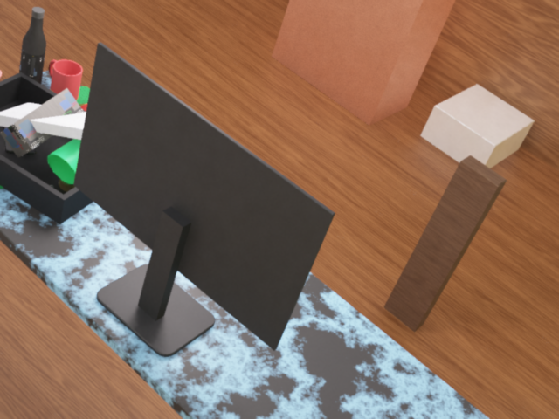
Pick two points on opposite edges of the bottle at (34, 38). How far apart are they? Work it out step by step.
Real span ≈ 18.9 cm
Edges: (30, 76), (38, 7)
Span in the image = √((38 - 30)² + (76 - 7)²) = 69 px
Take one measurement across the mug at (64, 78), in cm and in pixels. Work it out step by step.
Real span ≈ 7.6 cm
Edges: (50, 76), (80, 81)
Span in the image = √((80 - 50)² + (81 - 76)²) = 30 px
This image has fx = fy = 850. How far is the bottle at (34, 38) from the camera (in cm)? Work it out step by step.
Distance from the camera = focal length × real span / span in the image = 850 × 18.9 / 69 = 232.8 cm
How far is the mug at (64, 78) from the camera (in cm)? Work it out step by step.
Distance from the camera = focal length × real span / span in the image = 850 × 7.6 / 30 = 215.3 cm
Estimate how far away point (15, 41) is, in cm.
406.5
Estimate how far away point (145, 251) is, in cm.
193.8
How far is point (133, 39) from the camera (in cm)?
438.4
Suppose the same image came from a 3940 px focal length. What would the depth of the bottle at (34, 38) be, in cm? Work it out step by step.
Distance from the camera = focal length × real span / span in the image = 3940 × 18.9 / 69 = 1079.2 cm
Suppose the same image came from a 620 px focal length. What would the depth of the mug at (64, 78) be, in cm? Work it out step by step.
Distance from the camera = focal length × real span / span in the image = 620 × 7.6 / 30 = 157.1 cm
